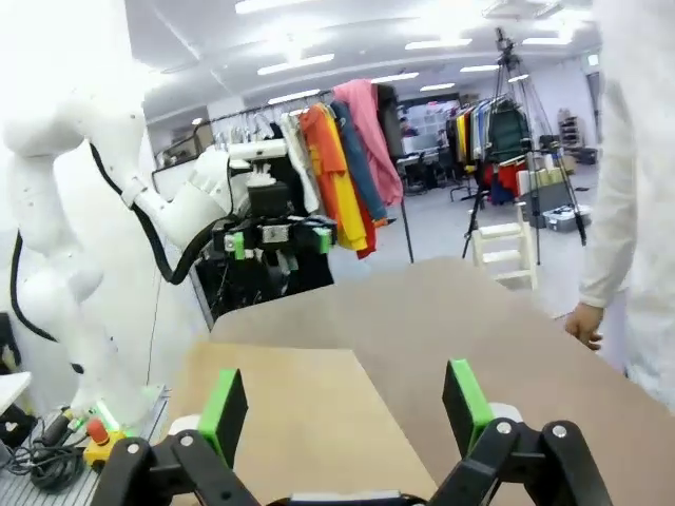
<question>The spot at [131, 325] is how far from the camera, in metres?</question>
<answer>Its depth is about 1.615 m.</answer>
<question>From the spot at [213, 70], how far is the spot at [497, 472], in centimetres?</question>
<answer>My estimate is 477.1 cm.</answer>
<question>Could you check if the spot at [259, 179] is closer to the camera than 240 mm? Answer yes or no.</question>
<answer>no</answer>
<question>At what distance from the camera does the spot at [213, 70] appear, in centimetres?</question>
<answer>Roughly 397.2 cm from the viewpoint.</answer>
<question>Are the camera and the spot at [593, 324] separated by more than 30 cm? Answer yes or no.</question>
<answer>yes</answer>
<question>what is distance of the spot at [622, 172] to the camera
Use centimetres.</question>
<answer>The spot at [622, 172] sits about 40.0 cm away.</answer>
